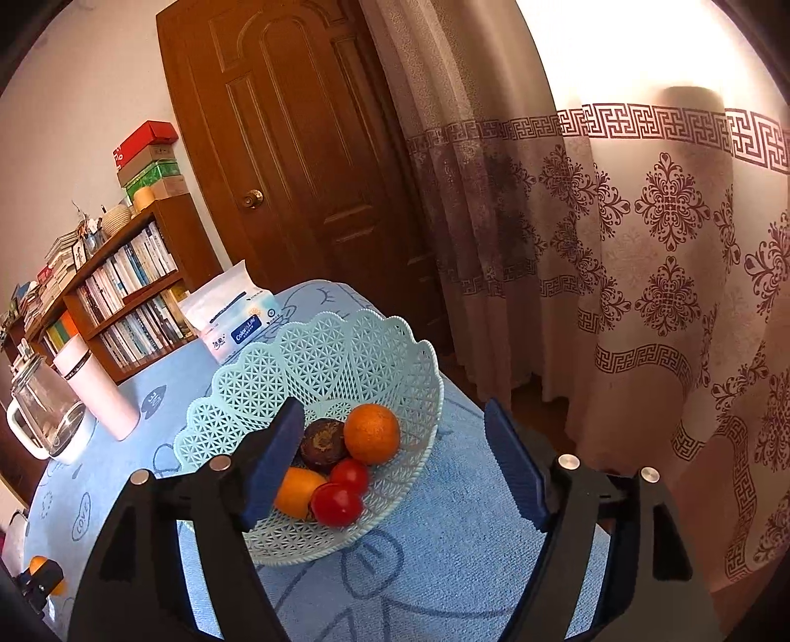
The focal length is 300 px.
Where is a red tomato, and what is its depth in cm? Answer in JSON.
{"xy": [335, 504], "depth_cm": 13.9}
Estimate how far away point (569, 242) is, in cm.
62.9
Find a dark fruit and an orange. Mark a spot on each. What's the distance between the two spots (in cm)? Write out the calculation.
Dark fruit: at (322, 449), depth ≈ 18.9 cm
Orange: at (371, 433), depth ≈ 17.3 cm
Offset across the image ≈ 4.0 cm
Depth offset = 18.9 - 17.3 = 1.6 cm
Straight-line distance = √(offset across the image² + depth offset²) = √(4.0² + 1.6²) = 4.3 cm
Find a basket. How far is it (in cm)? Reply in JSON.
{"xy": [335, 364], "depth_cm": 27.3}
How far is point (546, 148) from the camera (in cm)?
52.8
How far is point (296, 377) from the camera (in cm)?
27.4
